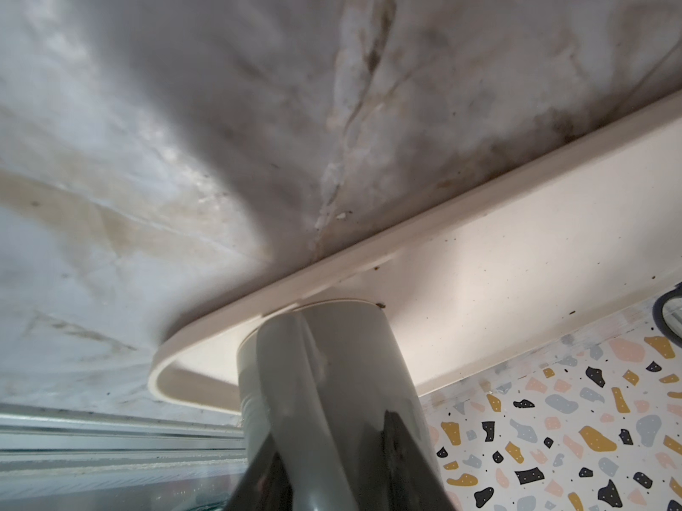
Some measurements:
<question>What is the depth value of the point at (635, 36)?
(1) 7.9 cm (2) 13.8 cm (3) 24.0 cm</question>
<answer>1</answer>
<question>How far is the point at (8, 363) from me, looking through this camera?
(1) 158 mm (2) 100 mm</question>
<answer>2</answer>
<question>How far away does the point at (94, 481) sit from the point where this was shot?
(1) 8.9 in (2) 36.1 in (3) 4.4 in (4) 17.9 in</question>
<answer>1</answer>
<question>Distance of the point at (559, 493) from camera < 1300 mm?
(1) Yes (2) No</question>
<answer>1</answer>
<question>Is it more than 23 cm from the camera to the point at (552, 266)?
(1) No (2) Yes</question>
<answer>1</answer>
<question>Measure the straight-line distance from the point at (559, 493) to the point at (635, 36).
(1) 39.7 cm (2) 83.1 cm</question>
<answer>2</answer>
